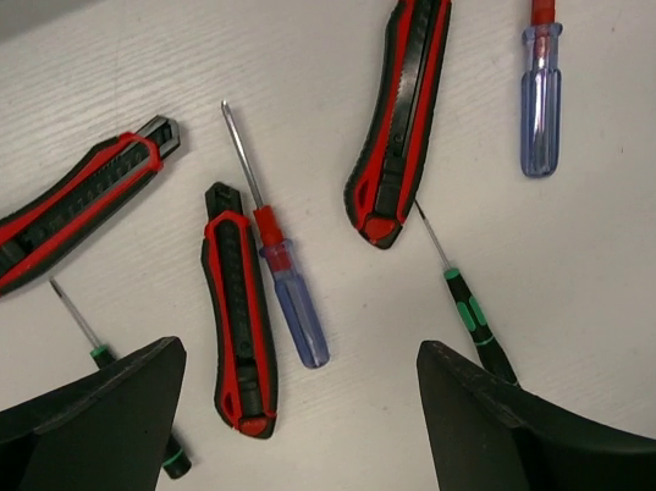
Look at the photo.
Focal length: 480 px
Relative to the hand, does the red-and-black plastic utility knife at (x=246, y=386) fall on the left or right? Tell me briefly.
My answer: left.
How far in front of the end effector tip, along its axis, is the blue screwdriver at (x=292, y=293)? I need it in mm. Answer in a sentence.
I'd say 99 mm.
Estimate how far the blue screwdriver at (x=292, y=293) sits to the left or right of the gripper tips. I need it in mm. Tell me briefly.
Looks like 9 mm left.
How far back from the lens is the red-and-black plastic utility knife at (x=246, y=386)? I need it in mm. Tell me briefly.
About 289 mm.
